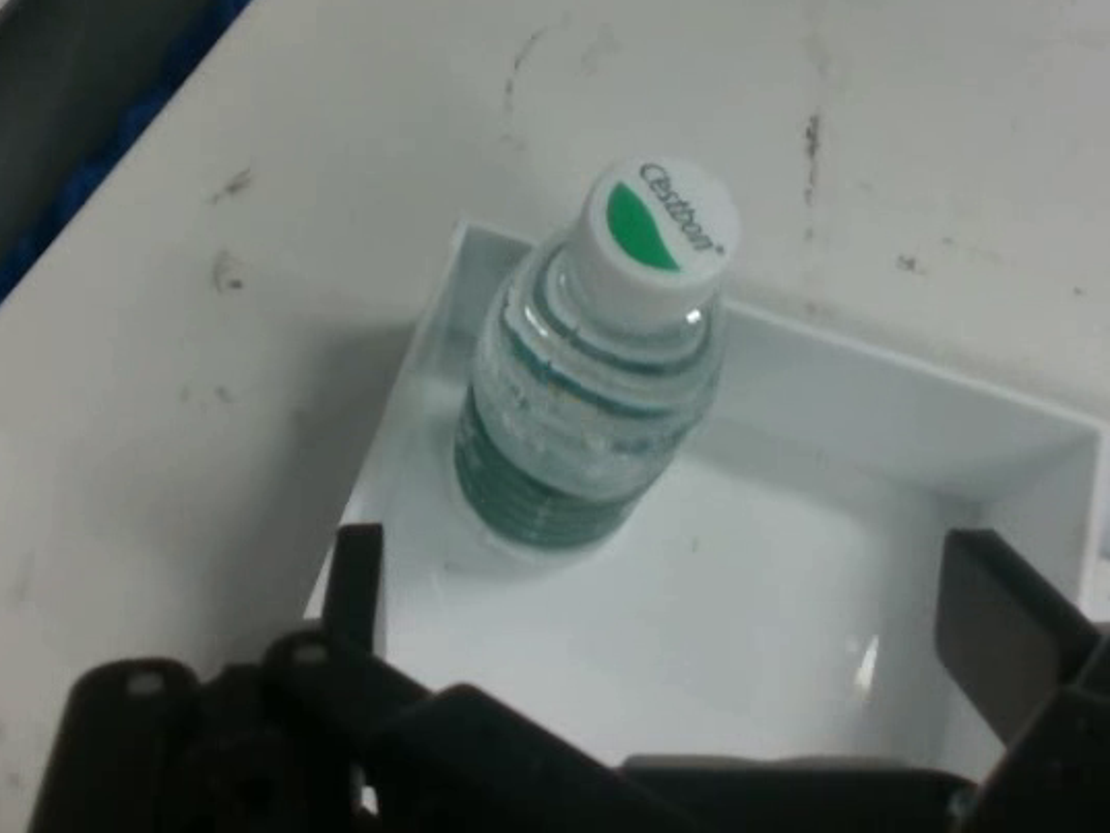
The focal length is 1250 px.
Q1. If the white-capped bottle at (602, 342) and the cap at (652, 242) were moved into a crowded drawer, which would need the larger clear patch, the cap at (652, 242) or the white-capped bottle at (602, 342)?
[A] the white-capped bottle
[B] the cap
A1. A

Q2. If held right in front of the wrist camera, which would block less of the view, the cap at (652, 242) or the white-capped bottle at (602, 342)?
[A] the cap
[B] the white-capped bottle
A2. A

